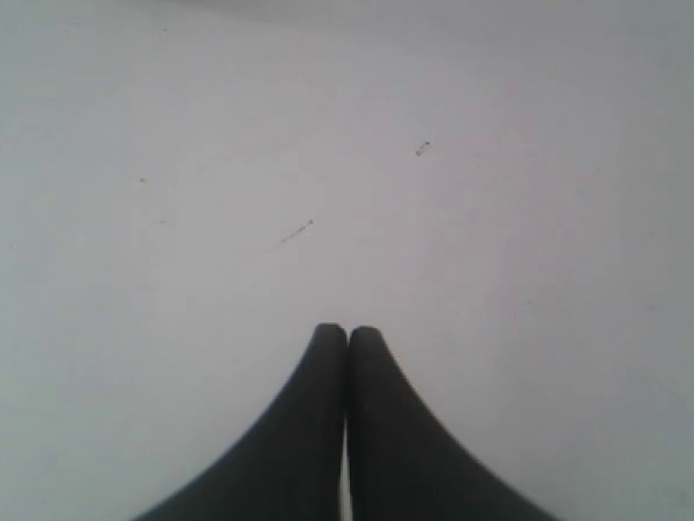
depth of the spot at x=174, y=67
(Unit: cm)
26.8 centimeters
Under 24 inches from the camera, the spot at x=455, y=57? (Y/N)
Y
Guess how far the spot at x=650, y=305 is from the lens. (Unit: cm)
24.7 centimeters
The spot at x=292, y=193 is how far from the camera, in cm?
25.6 centimeters
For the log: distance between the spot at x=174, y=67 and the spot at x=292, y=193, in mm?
84 millimeters
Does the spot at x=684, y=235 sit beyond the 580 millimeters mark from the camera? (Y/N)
N
